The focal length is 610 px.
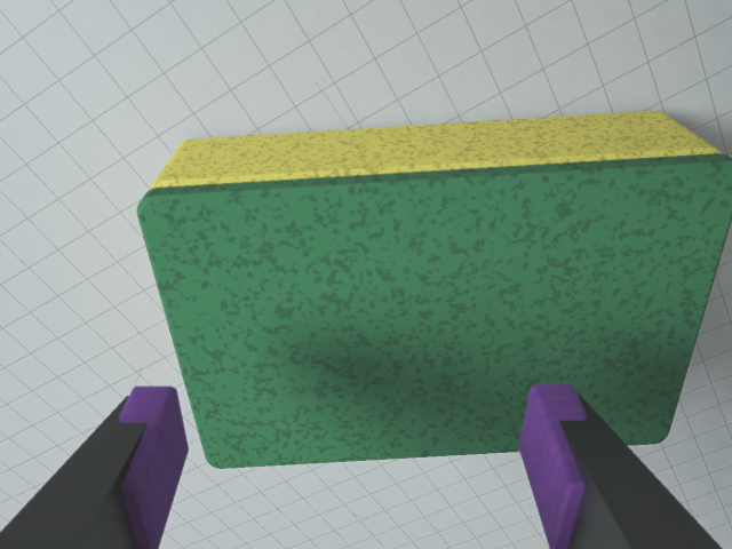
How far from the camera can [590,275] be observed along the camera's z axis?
0.392 feet

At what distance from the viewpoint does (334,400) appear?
0.445 ft

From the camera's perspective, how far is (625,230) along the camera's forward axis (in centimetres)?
11.5

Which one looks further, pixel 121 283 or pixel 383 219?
pixel 121 283

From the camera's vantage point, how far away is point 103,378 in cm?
17.4

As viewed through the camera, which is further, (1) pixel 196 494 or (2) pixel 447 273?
(1) pixel 196 494

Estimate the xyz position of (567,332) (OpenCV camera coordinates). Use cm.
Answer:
(4.2, 1.2, 12.7)

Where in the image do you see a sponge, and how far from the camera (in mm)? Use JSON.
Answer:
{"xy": [434, 280], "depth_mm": 119}

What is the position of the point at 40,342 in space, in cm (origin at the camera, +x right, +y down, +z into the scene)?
(-9.0, 1.9, 16.7)

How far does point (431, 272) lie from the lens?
0.118 metres

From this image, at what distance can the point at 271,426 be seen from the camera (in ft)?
0.456

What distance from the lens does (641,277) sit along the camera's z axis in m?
0.120

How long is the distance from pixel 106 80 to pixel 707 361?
0.575 ft

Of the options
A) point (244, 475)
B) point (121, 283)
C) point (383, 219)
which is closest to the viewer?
point (383, 219)

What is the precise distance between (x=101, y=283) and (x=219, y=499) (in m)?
0.088

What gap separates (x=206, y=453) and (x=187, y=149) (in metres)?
0.070

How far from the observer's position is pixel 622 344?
12.9 cm
